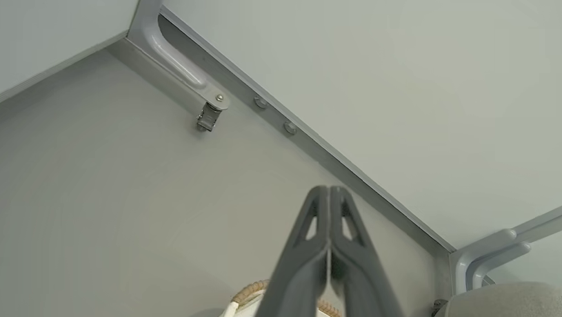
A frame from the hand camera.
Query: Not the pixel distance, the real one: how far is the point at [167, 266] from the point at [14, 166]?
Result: 24.4 centimeters
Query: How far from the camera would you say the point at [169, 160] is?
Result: 62.3 centimeters
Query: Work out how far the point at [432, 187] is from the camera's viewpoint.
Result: 77.3 centimeters
